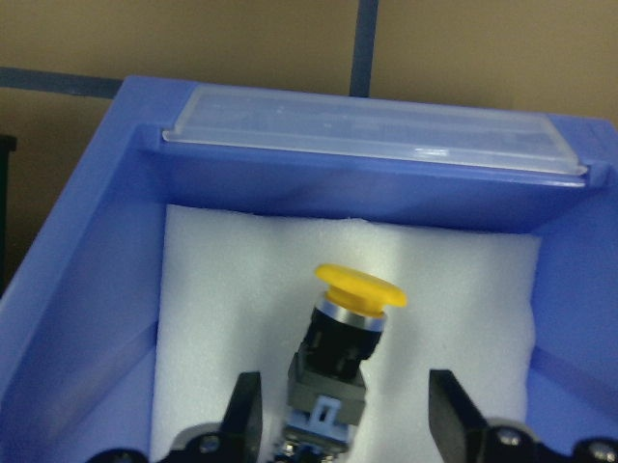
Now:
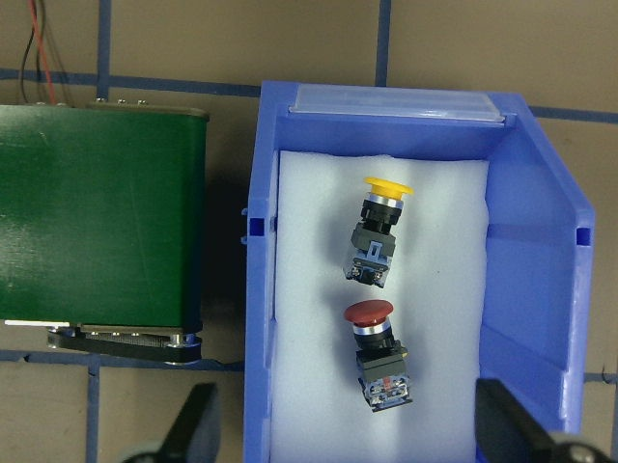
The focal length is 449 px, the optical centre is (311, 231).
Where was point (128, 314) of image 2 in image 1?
out of view
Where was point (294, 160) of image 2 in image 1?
[190, 223]
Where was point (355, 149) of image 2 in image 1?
[304, 207]
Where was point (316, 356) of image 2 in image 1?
out of view
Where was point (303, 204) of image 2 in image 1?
[206, 302]
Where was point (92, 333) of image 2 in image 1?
out of view
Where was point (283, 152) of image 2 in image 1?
[171, 208]
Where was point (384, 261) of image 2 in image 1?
[343, 434]
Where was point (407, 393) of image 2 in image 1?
out of view
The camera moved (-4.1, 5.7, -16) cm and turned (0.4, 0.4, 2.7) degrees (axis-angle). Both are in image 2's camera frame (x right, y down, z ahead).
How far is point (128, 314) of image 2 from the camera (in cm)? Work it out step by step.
Match in image 1: out of view, so can't triangulate
Depth ≈ 31.5 cm
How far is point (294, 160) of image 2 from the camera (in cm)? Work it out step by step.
Match in image 1: (190, 223)
Lens distortion: small
With the camera's turn undone = (190, 223) rotated by (-0.4, -0.4, -2.7) degrees = (186, 232)
Shift in x = 186 - 294 = -108 px
Pixels from centre = 186 - 311 = -125 px
Depth = (focal length · move right - pixels from centre · move ahead) / shift = (449 · (-4.1) - (-125) · (-16)) / (-108) = (-1840.9 - 2000) / (-108) = -3840.9 / (-108) = 35.6 cm
